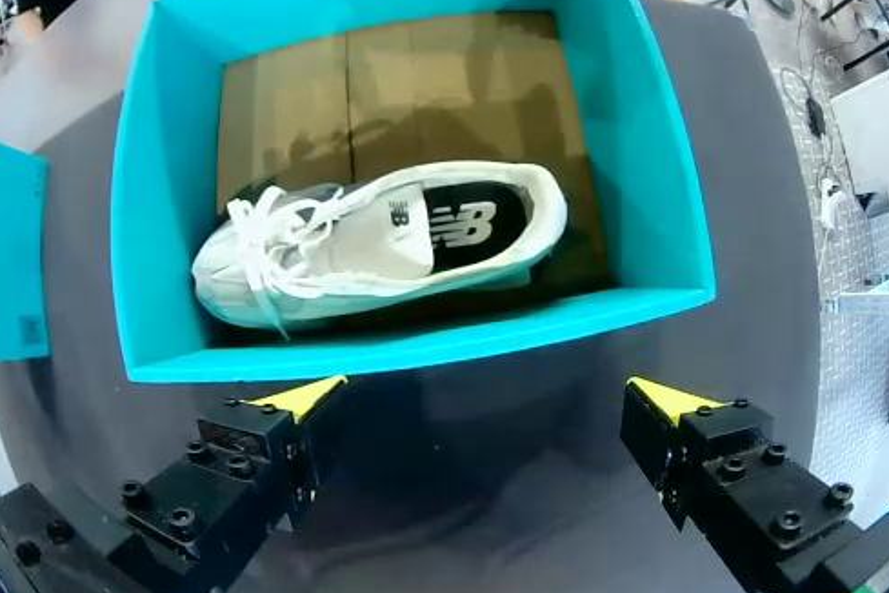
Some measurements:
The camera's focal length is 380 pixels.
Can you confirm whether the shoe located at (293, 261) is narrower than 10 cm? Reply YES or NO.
YES

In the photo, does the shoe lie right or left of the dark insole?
Left

